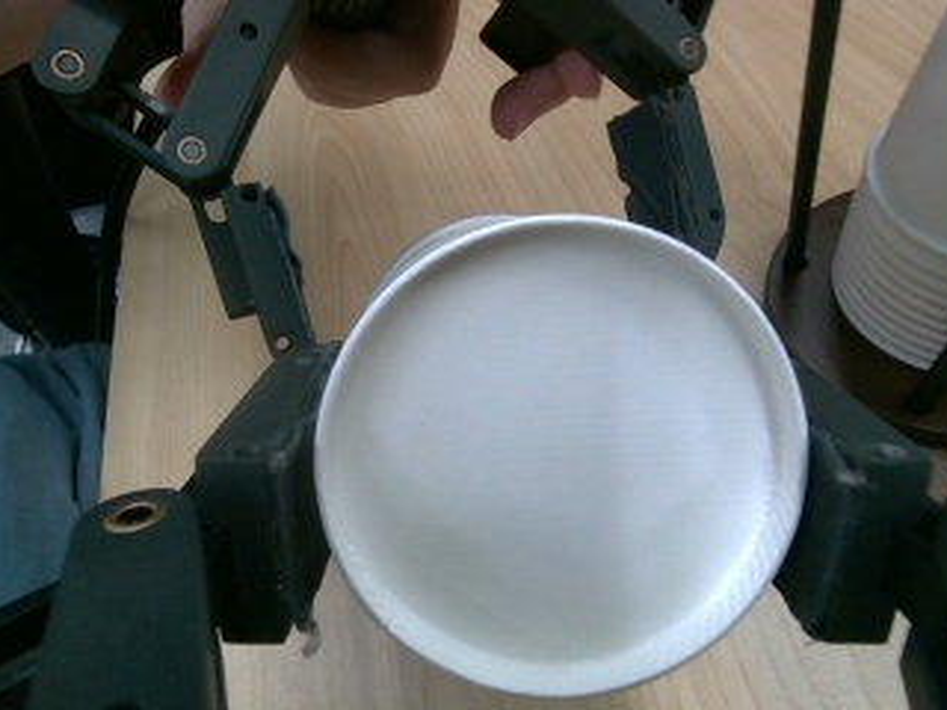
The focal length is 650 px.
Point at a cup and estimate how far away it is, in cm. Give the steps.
Location: (557, 445)
Opposite edges: (318, 455), (806, 455)
Span in pixels = 806 − 318 = 488 px
Actual span ≈ 5.6 cm
Depth = focal length × actual span ÷ span in pixels = 650 × 5.6 ÷ 488 = 7.5 cm
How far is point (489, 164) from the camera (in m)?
0.321
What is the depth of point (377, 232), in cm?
31.3
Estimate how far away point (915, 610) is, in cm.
6.6
